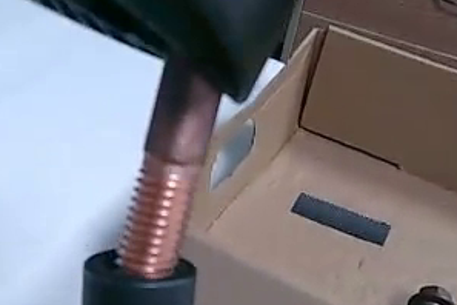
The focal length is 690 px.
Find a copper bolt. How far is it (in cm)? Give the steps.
Pixel: (183, 117)
Edges: (143, 276), (194, 73)
Size in pixels = √((194 − 143)² + (276 − 73)²) = 209 px
Actual size ≈ 3.5 cm
Depth = focal length × actual size ÷ size in pixels = 690 × 3.5 ÷ 209 = 11.6 cm
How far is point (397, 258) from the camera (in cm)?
34.7
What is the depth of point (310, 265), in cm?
33.9
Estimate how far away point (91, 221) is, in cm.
35.4
